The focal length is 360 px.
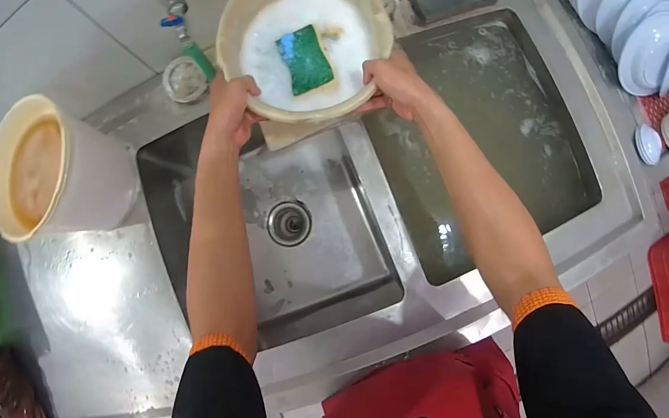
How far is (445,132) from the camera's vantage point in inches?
15.40

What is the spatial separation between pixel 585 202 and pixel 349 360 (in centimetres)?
57.5

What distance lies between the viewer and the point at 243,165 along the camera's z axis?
96.5cm

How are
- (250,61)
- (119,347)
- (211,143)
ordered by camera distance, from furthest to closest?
(119,347) > (250,61) > (211,143)

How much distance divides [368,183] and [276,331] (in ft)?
1.698

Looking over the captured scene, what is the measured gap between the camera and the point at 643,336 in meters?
1.231

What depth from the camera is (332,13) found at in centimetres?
51.2

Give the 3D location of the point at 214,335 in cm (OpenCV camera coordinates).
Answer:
(-12.3, 13.1, 34.3)

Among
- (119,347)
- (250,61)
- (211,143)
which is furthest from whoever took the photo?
(119,347)

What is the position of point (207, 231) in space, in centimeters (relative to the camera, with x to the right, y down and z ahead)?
(-14.0, 2.6, 38.5)

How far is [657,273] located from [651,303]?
0.566ft

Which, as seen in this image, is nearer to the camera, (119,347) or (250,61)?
(250,61)

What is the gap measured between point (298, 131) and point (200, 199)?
0.243m

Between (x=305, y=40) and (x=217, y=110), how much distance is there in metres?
0.183

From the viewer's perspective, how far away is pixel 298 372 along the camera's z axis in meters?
0.604

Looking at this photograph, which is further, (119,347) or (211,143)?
(119,347)

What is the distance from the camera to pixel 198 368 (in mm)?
322

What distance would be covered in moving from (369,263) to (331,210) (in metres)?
0.167

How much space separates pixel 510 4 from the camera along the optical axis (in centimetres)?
62.0

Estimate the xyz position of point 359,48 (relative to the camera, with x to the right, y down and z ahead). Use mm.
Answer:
(35, -242, 512)

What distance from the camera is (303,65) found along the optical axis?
0.503m

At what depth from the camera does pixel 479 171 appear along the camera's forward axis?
369mm
